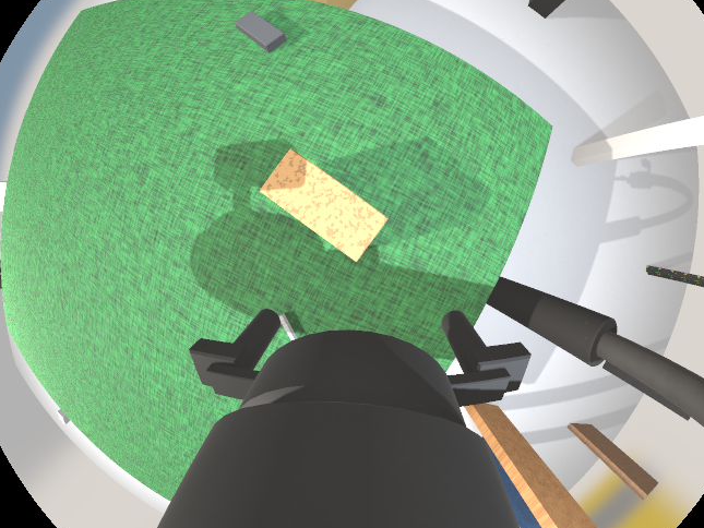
The scene depth at the block at (261, 32) is 0.199 meters.
Point (549, 146) has a depth from the camera of 1.070 meters.
The range from the camera to the box at (323, 204) is 0.181 meters.
The range from the camera to point (331, 236) is 0.184 meters.
Seen from the camera, point (501, 144) lies at a depth of 0.240 meters.
From where the picture was taken, point (441, 140) is about 0.240 meters away.
